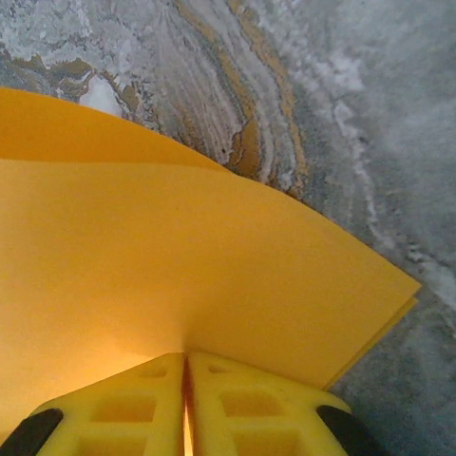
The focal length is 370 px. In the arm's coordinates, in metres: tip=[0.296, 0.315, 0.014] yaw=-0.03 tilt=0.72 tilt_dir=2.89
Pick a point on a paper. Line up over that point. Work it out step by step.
Paper: at (84, 249)
Going straight down, the gripper lands at: (192, 368)
Error right in the picture: about -0.007 m
Error up in the picture: about 0.037 m
Picture right, in the arm's axes = (cos(yaw), sin(yaw)) = (cos(-0.03), sin(-0.03)) = (1.000, -0.030)
Picture up, in the arm's axes = (-sin(yaw), cos(yaw)) = (0.030, 1.000)
Move = error right * picture right + error up * picture up = -0.007 * (1.000, -0.030) + 0.037 * (0.030, 1.000) = (-0.006, 0.037) m
Target = tip + move = (0.296, 0.315) + (-0.006, 0.037) = (0.290, 0.352) m
Distance to move = sqrt((-0.006)^2 + 0.037^2) = 0.037 m
Lined up already (within 0.02 m)? 0.037 >= 0.02, so no
